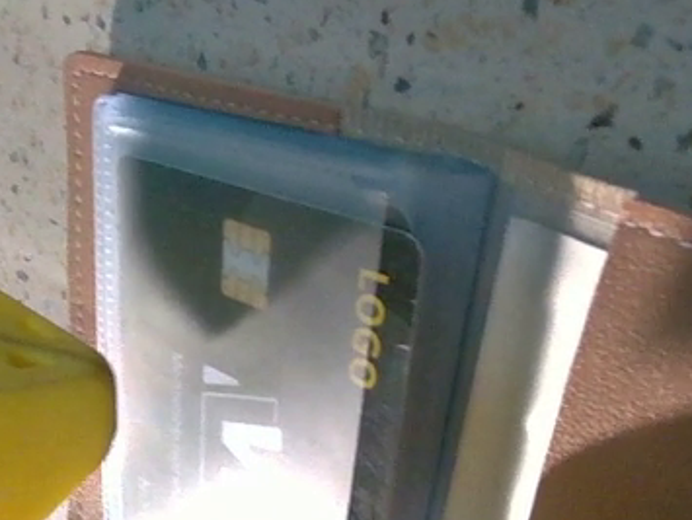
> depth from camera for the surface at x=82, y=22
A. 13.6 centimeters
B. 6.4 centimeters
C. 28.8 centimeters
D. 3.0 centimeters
A.
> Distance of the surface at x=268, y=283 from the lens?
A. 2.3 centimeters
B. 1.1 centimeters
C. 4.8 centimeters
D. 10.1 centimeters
D.
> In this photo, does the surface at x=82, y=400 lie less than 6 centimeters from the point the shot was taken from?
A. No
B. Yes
A.
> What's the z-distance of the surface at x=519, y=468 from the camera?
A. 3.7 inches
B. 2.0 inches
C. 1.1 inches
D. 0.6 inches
A.
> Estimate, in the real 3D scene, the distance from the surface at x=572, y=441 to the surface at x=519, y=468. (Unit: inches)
0.6 inches
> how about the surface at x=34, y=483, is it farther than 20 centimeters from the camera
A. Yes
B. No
B.
